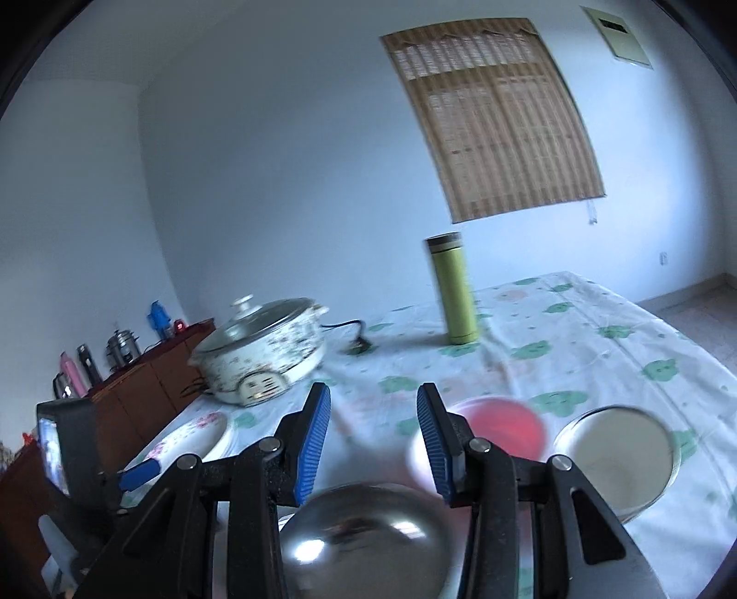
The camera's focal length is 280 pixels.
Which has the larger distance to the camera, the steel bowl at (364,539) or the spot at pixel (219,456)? spot at pixel (219,456)
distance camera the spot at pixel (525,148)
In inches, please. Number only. 54.5
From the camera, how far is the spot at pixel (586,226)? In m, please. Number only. 1.432
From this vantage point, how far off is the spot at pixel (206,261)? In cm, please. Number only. 214.9
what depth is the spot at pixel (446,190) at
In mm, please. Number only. 1628
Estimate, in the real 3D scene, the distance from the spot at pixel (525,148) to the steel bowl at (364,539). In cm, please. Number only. 201.6
